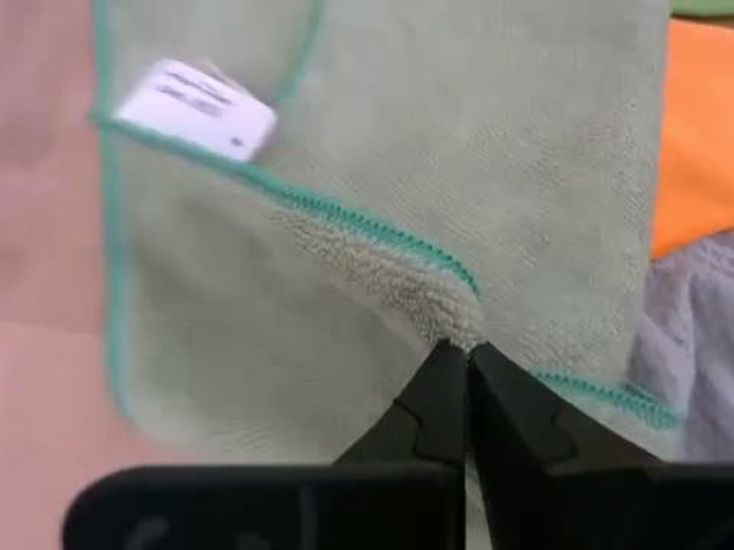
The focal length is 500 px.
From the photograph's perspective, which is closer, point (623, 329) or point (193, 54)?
point (623, 329)

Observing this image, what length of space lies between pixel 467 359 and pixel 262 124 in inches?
5.39

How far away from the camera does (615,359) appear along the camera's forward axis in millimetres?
137

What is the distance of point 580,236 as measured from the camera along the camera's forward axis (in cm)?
15.5

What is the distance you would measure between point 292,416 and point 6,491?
10.3 cm

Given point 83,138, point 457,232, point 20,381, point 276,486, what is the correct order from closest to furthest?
point 276,486
point 457,232
point 20,381
point 83,138

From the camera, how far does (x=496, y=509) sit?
78mm

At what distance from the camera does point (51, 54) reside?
0.25 meters

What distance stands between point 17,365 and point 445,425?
19.2 cm

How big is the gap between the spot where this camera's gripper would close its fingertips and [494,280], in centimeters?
5.4

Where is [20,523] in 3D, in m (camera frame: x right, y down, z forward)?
(-0.115, 0.083, 0.177)

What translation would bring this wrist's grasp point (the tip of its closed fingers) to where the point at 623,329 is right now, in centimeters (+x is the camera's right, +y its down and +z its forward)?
(5.4, -0.4, 3.2)

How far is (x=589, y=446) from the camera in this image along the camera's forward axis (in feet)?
0.19

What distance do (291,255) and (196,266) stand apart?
4.2cm

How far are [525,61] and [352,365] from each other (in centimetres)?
13.6

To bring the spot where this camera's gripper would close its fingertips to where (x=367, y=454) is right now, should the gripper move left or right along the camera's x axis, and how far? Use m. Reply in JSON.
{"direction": "left", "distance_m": 0.022}

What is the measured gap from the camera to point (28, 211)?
8.69 inches

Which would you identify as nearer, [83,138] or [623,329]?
[623,329]

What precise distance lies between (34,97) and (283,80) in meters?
0.12

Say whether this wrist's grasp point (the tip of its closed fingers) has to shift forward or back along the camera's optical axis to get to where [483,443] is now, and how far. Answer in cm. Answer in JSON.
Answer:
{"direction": "back", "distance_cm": 2.4}

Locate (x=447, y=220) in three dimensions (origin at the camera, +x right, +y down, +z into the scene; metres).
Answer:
(0.028, -0.019, 0.172)

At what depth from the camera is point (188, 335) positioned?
0.605 ft

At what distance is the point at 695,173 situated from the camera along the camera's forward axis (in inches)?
7.64

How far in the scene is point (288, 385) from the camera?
16.9 cm

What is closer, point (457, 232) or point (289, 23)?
point (457, 232)

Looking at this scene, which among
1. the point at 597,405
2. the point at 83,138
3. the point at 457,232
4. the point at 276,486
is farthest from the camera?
the point at 83,138

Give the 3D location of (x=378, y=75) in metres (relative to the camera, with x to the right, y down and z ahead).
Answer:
(0.005, -0.084, 0.210)
